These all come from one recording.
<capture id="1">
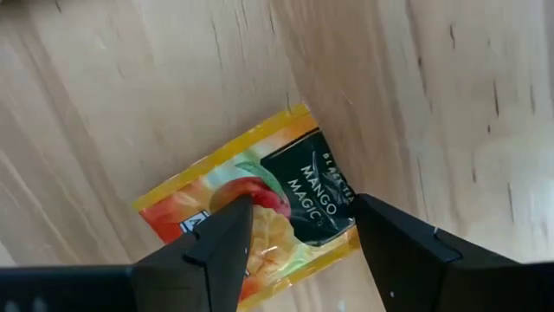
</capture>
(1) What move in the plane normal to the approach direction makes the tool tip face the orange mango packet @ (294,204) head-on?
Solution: 0.006 m left, 0.004 m up.
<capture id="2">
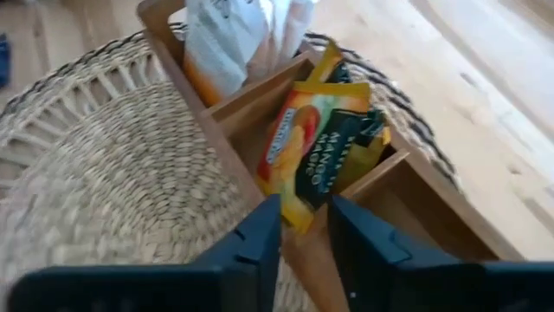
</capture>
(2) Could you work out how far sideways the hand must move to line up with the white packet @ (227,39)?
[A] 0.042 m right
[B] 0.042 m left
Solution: B
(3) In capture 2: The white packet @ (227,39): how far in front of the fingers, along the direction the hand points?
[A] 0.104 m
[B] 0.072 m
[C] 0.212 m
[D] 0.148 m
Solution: B
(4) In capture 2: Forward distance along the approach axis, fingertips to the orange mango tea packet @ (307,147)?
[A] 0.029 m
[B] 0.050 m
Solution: A
